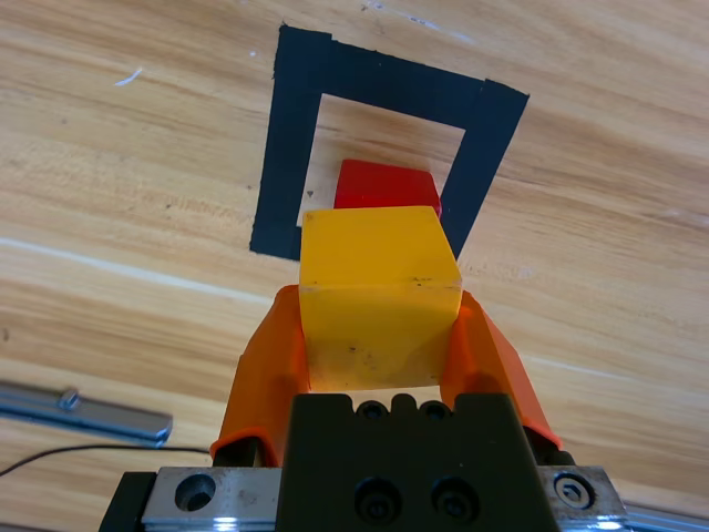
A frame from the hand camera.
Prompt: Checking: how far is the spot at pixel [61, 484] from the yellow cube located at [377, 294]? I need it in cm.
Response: 36.9 cm

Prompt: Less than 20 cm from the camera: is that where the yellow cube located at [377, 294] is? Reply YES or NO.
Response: YES

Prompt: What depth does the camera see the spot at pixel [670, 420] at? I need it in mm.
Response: 273 mm

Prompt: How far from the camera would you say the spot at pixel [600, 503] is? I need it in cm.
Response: 7.3 cm

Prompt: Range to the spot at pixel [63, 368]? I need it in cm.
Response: 27.1 cm

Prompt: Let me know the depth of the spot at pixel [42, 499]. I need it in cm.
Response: 35.4 cm

